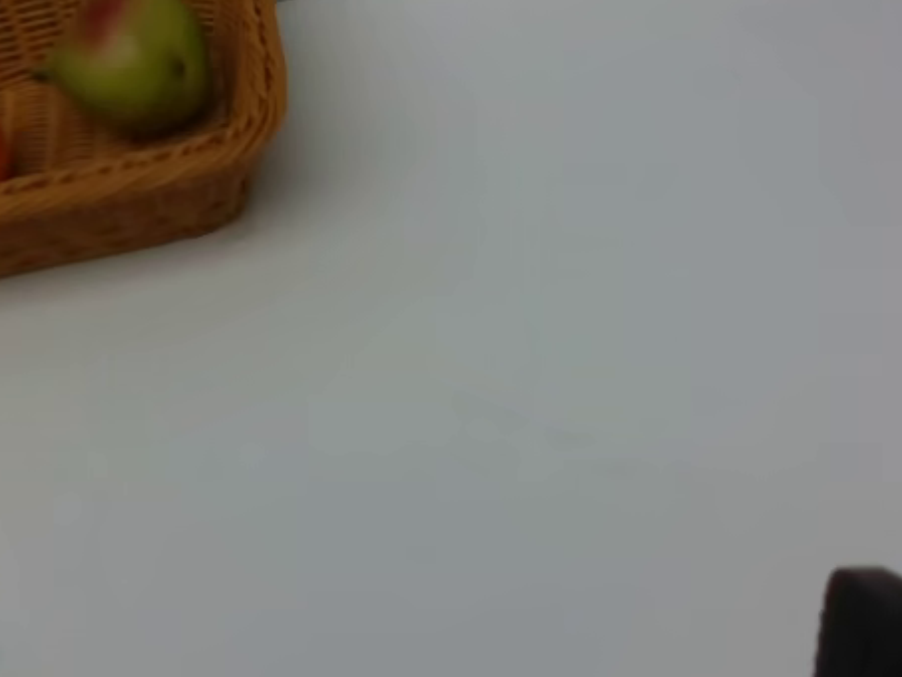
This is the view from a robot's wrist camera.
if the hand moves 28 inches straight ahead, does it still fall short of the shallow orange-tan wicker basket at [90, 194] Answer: no
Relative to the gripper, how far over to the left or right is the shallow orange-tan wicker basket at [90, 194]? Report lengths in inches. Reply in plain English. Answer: Looks like 3.6 inches left.
